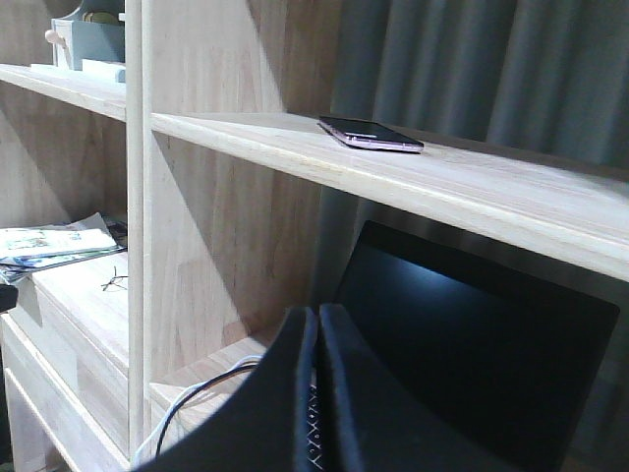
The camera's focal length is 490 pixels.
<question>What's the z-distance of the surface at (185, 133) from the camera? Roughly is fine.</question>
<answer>19 in.</answer>
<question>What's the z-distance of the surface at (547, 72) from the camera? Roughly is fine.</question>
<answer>23 in.</answer>
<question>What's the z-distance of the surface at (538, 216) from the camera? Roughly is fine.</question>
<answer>11 in.</answer>
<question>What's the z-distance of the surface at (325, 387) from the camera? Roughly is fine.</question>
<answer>4 in.</answer>
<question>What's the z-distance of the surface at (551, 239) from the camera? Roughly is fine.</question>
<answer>11 in.</answer>
